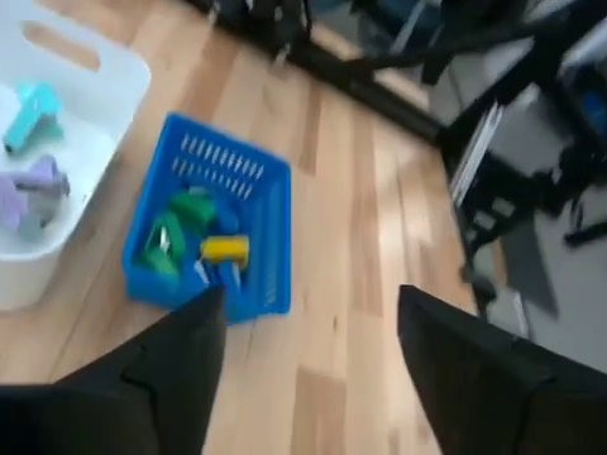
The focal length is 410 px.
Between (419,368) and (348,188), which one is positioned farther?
(348,188)

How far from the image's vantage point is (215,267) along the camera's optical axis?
0.315 meters

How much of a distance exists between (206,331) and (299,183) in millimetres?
377

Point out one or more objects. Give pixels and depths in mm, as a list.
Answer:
- blue basket (209, 240): 318 mm
- bin (61, 76): 309 mm

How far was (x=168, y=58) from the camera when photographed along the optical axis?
455 mm

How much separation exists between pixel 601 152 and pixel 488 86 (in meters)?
0.233

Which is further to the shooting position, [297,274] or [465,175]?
[465,175]

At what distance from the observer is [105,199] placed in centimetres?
31.2

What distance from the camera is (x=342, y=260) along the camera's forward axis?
41.9 cm

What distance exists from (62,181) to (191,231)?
0.328 feet

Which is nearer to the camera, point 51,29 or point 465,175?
point 51,29

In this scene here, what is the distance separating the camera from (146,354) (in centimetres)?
6.5

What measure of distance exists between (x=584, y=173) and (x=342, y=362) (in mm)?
611

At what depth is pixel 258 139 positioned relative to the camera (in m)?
0.459

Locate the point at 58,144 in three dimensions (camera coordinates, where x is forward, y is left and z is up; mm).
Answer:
(312, 194, 66)

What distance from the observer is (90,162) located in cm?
31.9

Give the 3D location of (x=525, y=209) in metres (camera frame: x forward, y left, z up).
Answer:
(0.771, -0.403, 0.033)

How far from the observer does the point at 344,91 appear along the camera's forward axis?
2.079ft
